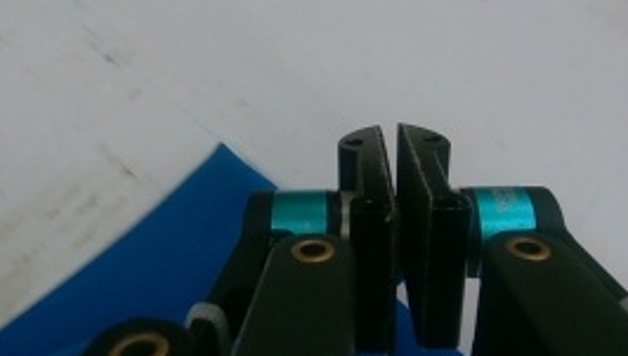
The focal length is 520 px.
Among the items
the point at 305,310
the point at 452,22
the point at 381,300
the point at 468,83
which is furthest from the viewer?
the point at 452,22

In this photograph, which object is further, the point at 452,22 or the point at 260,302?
the point at 452,22

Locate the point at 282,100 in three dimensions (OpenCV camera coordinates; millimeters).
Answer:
(-15, -38, 248)

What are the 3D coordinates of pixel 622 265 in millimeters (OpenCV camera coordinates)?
(118, 34, 191)

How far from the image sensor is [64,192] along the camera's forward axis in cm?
23.6

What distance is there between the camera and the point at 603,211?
20.2 centimetres

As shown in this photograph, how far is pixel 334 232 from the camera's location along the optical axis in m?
0.088

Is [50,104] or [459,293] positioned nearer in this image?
[459,293]

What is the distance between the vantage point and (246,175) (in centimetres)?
22.7

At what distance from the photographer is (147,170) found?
23.7 centimetres

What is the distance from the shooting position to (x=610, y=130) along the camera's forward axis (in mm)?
219

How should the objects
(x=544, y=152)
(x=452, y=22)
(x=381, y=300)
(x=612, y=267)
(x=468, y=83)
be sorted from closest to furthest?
1. (x=381, y=300)
2. (x=612, y=267)
3. (x=544, y=152)
4. (x=468, y=83)
5. (x=452, y=22)

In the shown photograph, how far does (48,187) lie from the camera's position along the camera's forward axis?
23.9 centimetres

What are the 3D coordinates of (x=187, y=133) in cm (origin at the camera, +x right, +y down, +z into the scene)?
(-5.9, -2.1, 24.5)

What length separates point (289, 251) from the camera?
74mm

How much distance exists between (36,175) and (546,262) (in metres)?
0.237

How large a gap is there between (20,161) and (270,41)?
5.28 inches

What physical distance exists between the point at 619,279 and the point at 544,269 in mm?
150

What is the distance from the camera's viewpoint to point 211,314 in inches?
2.72

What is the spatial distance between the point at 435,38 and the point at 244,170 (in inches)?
4.63

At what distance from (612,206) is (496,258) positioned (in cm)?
16.3

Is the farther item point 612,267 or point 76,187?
point 76,187

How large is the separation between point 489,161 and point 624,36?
102mm
